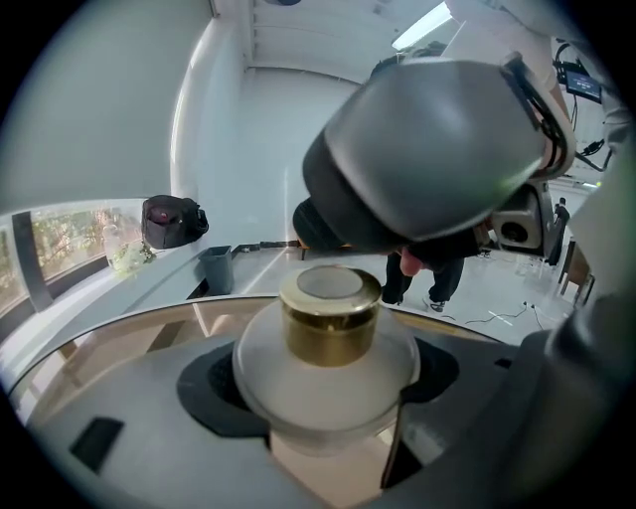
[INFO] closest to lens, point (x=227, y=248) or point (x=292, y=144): point (x=227, y=248)
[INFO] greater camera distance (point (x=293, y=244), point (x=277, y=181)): point (x=293, y=244)
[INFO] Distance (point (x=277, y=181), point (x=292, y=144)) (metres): 0.58
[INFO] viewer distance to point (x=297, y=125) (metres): 1.76
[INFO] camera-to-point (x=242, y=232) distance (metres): 1.98
